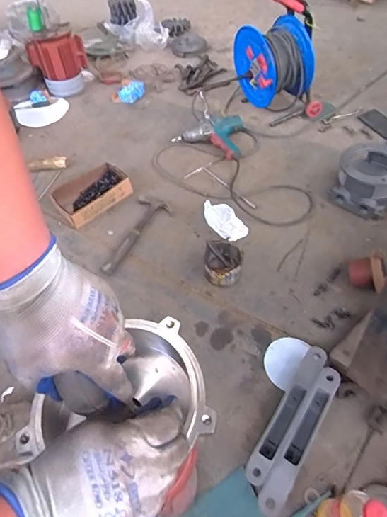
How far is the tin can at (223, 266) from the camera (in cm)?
109.9
